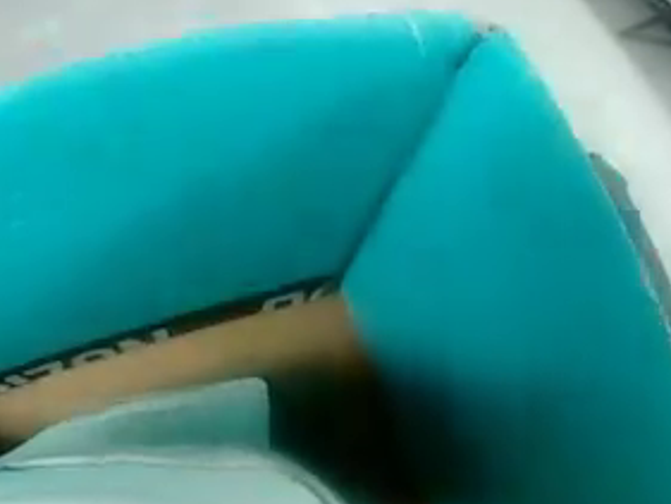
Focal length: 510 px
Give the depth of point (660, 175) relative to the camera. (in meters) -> 1.513m.
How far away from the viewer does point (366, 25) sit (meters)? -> 0.090m.
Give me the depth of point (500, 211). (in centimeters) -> 11.1cm.
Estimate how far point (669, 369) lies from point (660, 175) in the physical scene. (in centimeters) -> 182.1cm.
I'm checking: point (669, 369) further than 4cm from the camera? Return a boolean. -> True
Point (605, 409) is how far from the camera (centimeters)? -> 9.1cm.
